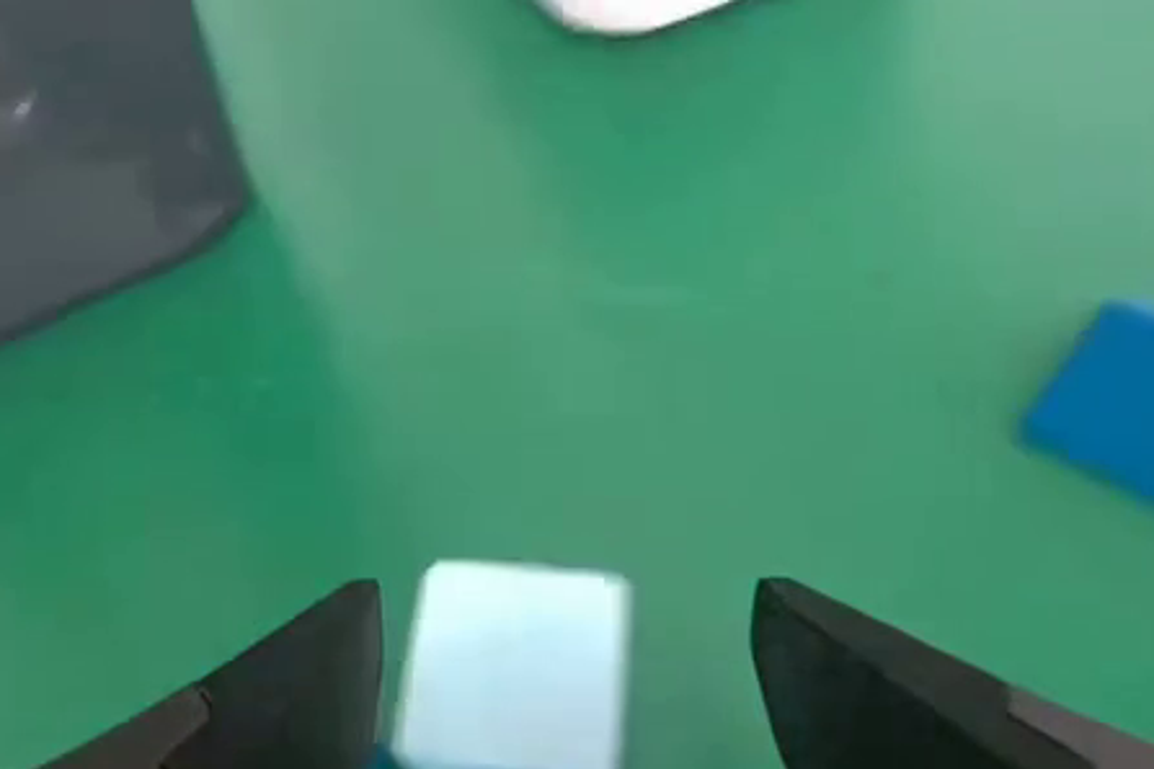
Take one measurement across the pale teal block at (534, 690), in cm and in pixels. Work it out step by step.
Real size ≈ 3.0 cm
Edges: (405, 676), (623, 700)
Apparent size = √((623 − 405)² + (700 − 676)²) = 219 px
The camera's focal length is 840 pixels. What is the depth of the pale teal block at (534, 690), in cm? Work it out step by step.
Depth = focal length × real size ÷ apparent size = 840 × 3.0 ÷ 219 = 11.5 cm
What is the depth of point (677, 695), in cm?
13.9
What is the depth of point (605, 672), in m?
0.112
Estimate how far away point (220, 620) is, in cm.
15.5
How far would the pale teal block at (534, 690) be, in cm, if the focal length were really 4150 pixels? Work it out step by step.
Depth = focal length × real size ÷ apparent size = 4150 × 3.0 ÷ 219 = 56.8 cm
